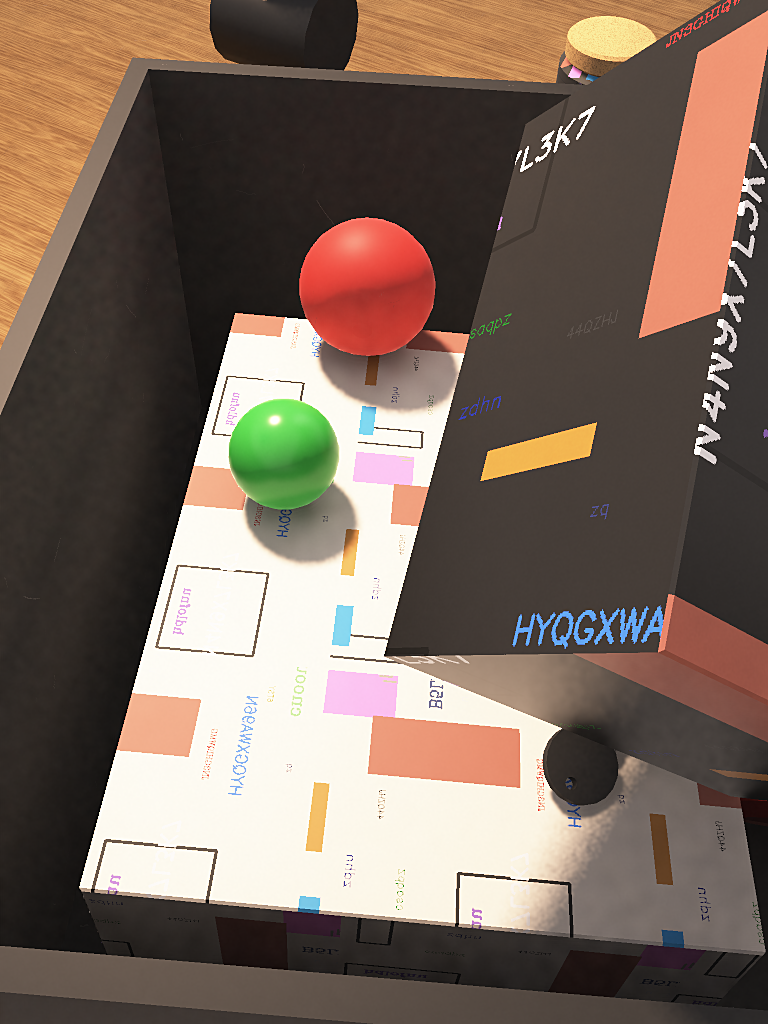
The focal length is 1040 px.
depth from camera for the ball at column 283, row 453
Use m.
0.381
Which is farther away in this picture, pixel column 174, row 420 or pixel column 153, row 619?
pixel column 174, row 420
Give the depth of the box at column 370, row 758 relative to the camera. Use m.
0.341
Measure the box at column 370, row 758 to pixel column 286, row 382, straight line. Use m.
0.187
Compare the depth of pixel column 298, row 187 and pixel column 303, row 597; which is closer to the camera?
pixel column 303, row 597
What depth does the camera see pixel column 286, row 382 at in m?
0.461
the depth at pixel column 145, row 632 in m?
0.538
